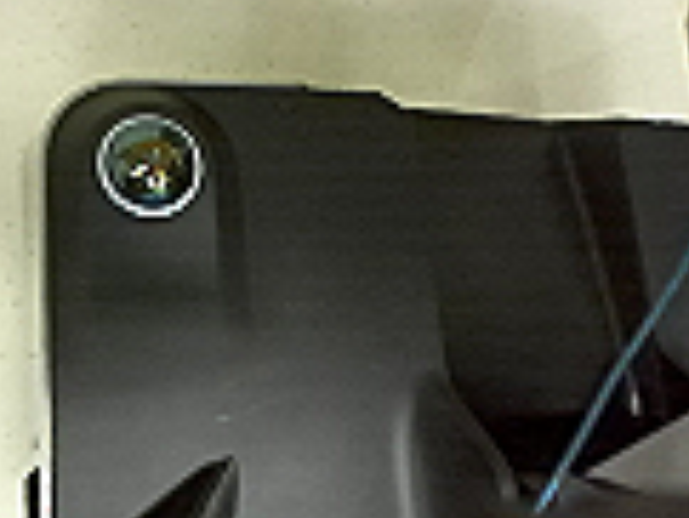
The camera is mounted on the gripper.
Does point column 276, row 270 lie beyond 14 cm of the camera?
Yes.
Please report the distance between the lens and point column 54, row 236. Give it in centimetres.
25.2 cm.
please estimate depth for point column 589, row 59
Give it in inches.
32.7 in.
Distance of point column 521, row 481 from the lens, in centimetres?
28.4 cm.
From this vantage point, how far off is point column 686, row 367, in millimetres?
413 mm.
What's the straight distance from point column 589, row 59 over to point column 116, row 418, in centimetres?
85.4 cm.
